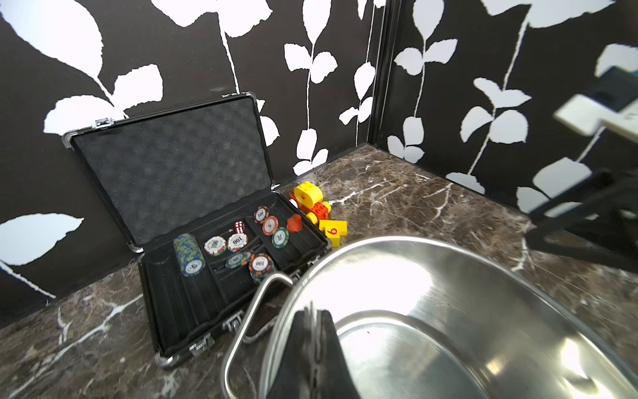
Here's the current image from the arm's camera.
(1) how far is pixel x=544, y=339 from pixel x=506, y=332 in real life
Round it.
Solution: roughly 3 cm
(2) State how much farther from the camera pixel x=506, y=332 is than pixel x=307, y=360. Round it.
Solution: roughly 16 cm
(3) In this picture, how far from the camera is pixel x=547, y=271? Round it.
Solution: roughly 40 cm
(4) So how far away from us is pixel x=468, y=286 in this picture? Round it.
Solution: roughly 24 cm
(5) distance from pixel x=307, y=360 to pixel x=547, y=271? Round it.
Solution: roughly 54 cm
